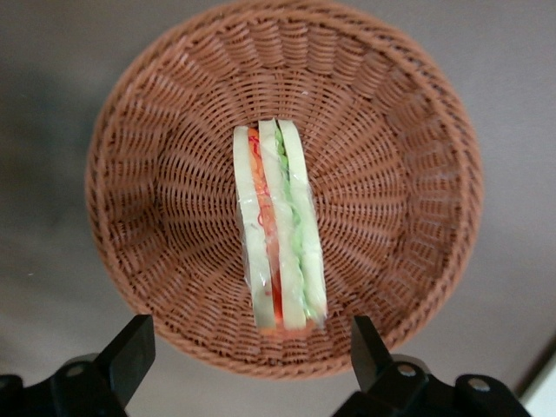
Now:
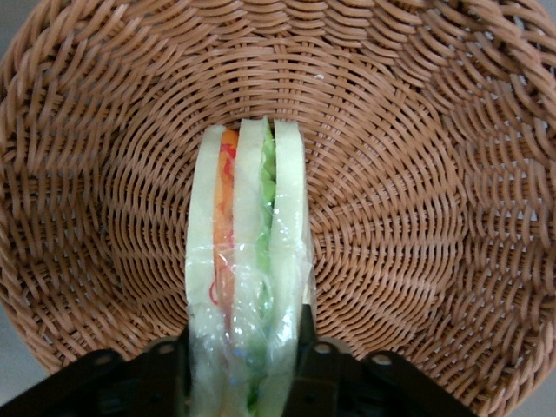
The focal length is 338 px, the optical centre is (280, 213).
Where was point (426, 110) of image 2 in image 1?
[374, 113]
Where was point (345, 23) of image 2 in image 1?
[319, 60]
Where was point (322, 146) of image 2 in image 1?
[308, 137]
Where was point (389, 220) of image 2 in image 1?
[354, 185]
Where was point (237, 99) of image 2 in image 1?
[252, 108]
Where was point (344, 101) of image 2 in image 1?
[321, 108]
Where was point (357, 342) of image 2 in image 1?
[340, 278]
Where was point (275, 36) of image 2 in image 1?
[276, 68]
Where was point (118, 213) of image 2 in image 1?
[169, 189]
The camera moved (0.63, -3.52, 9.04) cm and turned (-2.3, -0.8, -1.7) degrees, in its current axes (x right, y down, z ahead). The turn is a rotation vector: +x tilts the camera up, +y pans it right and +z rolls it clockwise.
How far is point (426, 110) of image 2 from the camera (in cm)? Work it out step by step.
Match in image 1: (374, 113)
Lens distortion: small
Corrected for the turn = (374, 113) rotated by (2.3, 0.8, 1.7) degrees = (384, 101)
Disparity in x = 384 - 426 = -42 px
Pixels from centre = 384 - 280 = 104 px
Depth = (focal length * move right - pixels from centre * move ahead) / disparity = (338 * 0.63 - 104 * 9.04) / (-42) = (212.94 - 940.16) / (-42) = -727.22 / (-42) = 17.3 cm
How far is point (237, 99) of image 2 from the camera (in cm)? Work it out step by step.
Match in image 1: (252, 108)
Lens distortion: small
Corrected for the turn = (252, 108) rotated by (2.3, 0.8, 1.7) degrees = (260, 92)
Disparity in x = 260 - 237 = 23 px
Pixels from centre = 260 - 280 = -20 px
Depth = (focal length * move right - pixels from centre * move ahead) / disparity = (338 * 0.63 - (-20) * 9.04) / 23 = (212.94 - (-180.8)) / 23 = 393.74 / 23 = 17.1 cm
